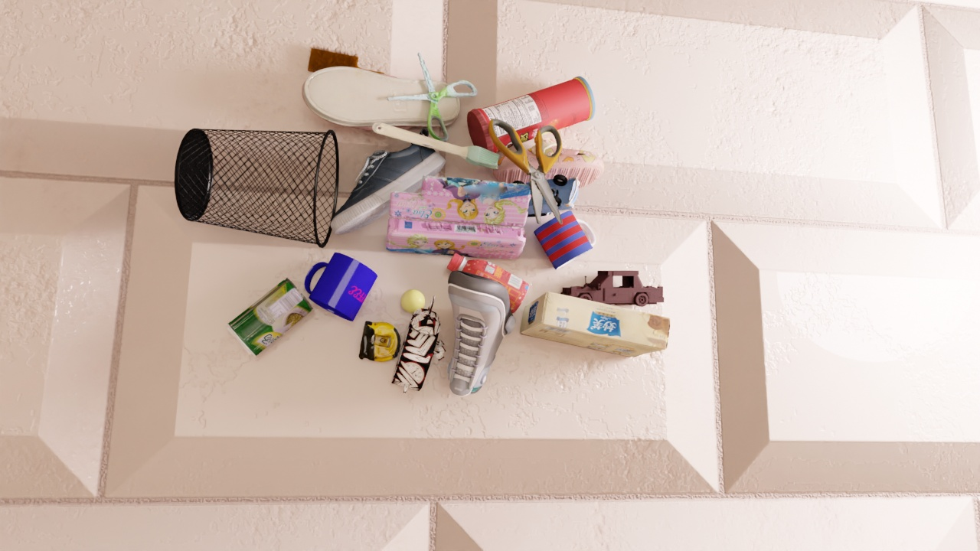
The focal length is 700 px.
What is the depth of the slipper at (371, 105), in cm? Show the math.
Opposite edges: (302, 92), (460, 107)
Real size across the line of sight ≈ 27.3 cm
Size in the image = sqrt((460 - 302)^2 + (107 - 92)^2) = 159 px
Distance = focal length * real size / size in the image = 700 * 27.3 / 159 = 120.2 cm
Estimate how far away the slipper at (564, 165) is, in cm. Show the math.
Opposite edges: (501, 159), (603, 165)
Real size across the line of sight ≈ 17.9 cm
Size in the image = sqrt((603 - 501)^2 + (165 - 159)^2) = 102 px
Distance = focal length * real size / size in the image = 700 * 17.9 / 102 = 122.8 cm
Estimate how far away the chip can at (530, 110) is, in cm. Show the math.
Opposite edges: (469, 134), (593, 96)
Real size across the line of sight ≈ 22.8 cm
Size in the image = sqrt((593 - 469)^2 + (134 - 96)^2) = 130 px
Distance = focal length * real size / size in the image = 700 * 22.8 / 130 = 122.8 cm
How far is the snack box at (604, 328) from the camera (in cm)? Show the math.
Opposite edges: (524, 311), (667, 340)
Real size across the line of sight ≈ 23.9 cm
Size in the image = sqrt((667 - 524)^2 + (340 - 311)^2) = 146 px
Distance = focal length * real size / size in the image = 700 * 23.9 / 146 = 114.6 cm
